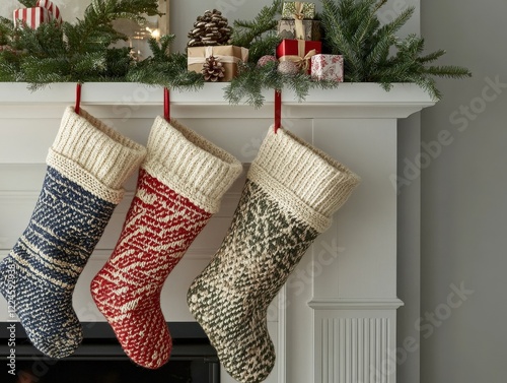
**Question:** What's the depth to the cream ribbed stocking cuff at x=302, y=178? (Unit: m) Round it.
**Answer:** 1.5 metres

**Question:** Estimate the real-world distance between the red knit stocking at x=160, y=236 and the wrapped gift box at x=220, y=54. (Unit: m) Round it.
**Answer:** 0.4 metres

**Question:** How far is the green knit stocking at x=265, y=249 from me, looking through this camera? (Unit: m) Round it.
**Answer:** 1.5 metres

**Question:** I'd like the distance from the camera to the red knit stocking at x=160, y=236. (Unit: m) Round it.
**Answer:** 1.5 metres

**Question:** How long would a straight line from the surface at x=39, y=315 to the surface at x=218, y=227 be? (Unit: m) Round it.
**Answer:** 0.4 metres

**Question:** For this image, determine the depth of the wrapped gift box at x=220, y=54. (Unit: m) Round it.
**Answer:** 1.6 metres

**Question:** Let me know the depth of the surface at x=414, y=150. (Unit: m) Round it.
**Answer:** 1.8 metres

